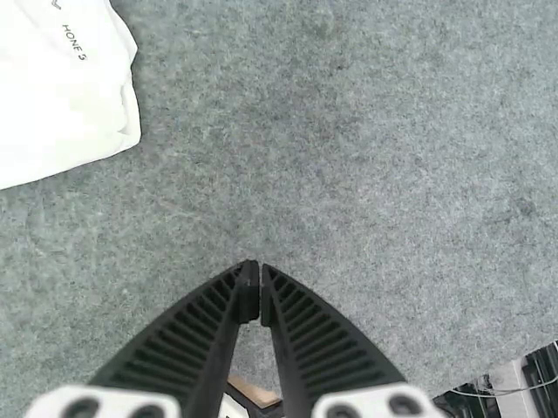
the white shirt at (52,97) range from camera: 8.1 in
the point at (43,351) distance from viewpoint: 8.7 in
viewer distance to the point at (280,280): 4.9 in
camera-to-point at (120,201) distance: 9.1 in
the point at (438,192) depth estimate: 10.9 in
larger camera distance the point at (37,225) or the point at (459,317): the point at (459,317)
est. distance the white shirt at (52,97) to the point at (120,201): 2.5 in
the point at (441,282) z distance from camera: 10.9 in
